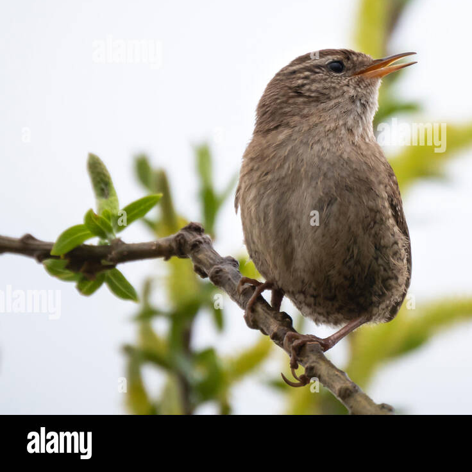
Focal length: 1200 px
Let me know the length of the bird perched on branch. 10.3cm
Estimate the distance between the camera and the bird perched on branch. 36.5cm
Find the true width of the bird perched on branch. 5.1cm
